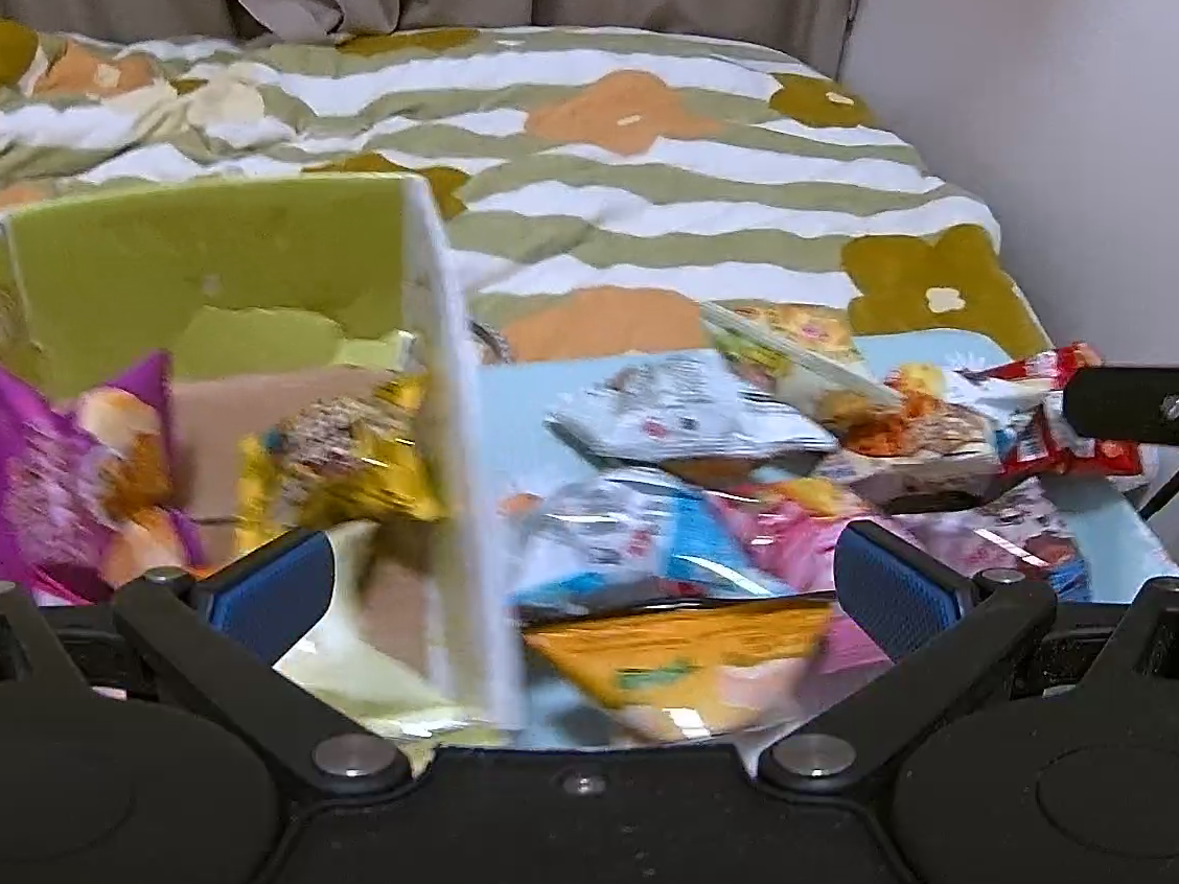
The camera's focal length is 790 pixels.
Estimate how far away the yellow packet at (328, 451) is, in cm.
36.6
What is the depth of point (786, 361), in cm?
42.2
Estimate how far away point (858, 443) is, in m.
0.411
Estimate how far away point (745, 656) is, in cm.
28.4
